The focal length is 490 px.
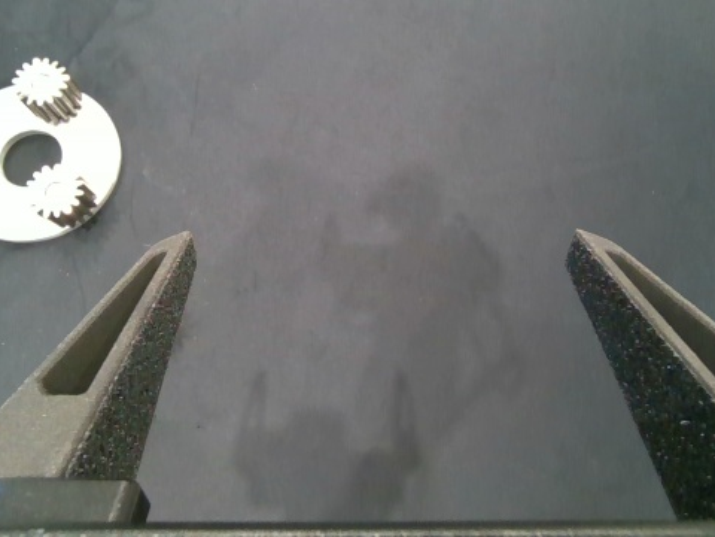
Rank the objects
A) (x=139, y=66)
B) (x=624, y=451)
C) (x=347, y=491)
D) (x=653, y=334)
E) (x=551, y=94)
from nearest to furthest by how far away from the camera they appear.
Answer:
1. (x=653, y=334)
2. (x=347, y=491)
3. (x=624, y=451)
4. (x=139, y=66)
5. (x=551, y=94)

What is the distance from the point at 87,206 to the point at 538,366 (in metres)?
0.372

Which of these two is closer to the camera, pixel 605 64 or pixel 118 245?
pixel 118 245

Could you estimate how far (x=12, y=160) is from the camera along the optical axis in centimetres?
38.5

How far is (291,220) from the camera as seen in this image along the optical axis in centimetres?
39.5

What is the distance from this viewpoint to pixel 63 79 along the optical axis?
368mm

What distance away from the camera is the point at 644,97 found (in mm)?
458

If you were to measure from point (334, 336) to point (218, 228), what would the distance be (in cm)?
12.7

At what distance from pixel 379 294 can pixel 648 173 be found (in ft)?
0.880

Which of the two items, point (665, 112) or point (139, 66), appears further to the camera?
point (665, 112)

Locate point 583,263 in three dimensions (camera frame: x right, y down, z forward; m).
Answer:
(0.056, -0.001, 0.122)

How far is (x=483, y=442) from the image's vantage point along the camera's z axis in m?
0.366

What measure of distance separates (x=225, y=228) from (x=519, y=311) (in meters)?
0.246

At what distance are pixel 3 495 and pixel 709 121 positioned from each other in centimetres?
56.9

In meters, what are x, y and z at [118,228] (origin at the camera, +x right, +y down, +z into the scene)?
(-0.192, -0.032, 0.379)

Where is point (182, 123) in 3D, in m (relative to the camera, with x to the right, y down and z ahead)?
(-0.150, -0.124, 0.407)

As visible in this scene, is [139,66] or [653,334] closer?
[653,334]

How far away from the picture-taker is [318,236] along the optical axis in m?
0.393

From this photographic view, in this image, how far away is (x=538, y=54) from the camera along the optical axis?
459mm

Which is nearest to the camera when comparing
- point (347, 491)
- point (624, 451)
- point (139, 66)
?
point (347, 491)

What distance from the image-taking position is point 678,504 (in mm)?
86

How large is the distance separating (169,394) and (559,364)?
30.1 cm

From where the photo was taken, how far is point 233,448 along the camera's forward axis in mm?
348
